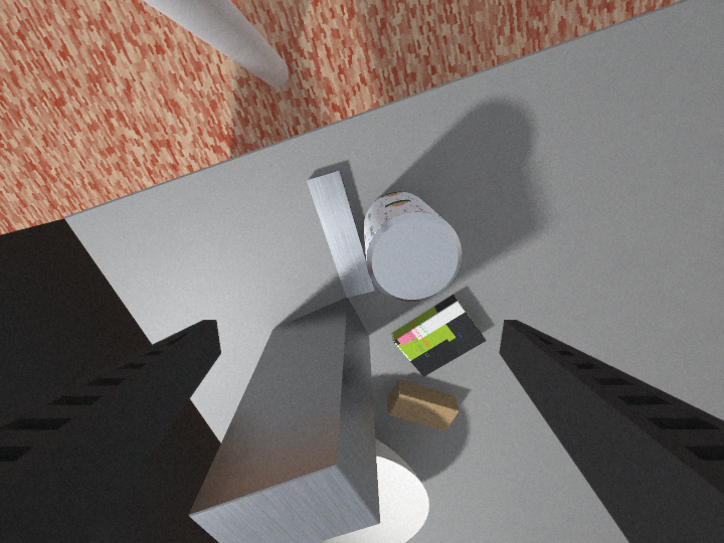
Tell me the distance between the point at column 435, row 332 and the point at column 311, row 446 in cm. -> 21.3 centimetres
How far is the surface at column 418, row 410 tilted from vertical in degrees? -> 90°
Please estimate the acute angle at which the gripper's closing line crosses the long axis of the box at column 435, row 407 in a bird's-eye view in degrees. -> 21°
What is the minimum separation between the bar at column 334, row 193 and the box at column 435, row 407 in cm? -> 14.4 centimetres
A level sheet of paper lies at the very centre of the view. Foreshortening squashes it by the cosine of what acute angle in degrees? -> 23°
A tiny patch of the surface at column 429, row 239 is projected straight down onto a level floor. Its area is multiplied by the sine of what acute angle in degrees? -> 90°
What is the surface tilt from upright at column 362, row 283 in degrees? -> 90°
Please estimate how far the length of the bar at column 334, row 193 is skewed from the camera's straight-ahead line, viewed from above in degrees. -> 14°
